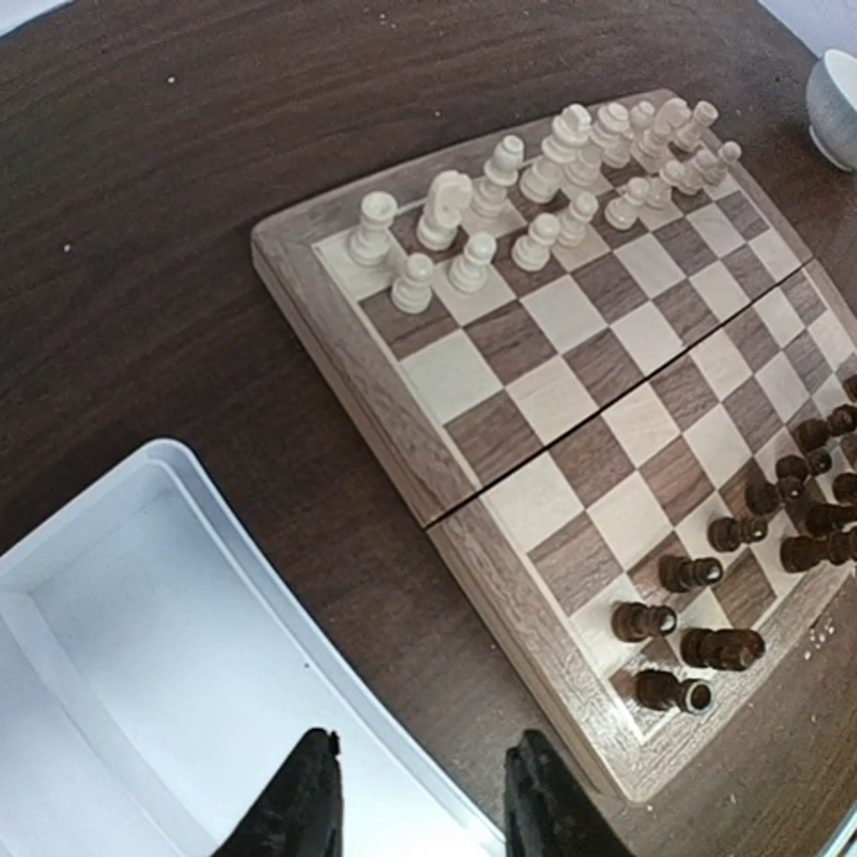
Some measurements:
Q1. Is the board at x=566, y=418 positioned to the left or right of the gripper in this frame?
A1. right

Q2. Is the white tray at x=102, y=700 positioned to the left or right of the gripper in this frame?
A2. left

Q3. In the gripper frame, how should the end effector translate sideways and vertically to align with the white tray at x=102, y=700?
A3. left by 12.2 centimetres and down by 8.1 centimetres

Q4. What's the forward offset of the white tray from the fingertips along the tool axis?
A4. 7.2 centimetres

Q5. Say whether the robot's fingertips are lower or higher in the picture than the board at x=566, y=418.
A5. lower

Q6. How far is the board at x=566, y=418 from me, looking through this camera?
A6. 23.5 centimetres

